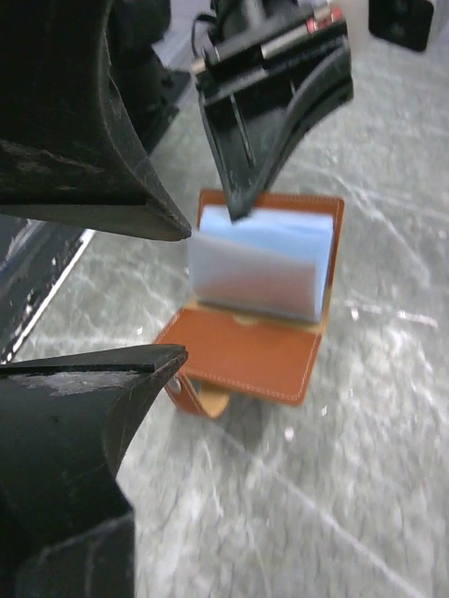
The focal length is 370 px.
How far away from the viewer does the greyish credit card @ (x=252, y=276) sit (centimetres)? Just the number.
24.1
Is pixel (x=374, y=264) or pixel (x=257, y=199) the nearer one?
pixel (x=257, y=199)
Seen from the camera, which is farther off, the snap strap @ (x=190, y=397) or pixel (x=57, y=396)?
snap strap @ (x=190, y=397)
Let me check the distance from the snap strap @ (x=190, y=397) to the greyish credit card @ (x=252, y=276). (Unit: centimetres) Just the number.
8.6
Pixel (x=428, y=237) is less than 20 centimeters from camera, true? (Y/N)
N.
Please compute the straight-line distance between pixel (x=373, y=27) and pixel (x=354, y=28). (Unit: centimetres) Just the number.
1.2
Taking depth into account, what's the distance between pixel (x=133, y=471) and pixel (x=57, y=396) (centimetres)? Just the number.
20.3
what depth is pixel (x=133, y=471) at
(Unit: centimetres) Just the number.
24.2
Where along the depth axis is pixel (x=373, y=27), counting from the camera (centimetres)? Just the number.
22.5
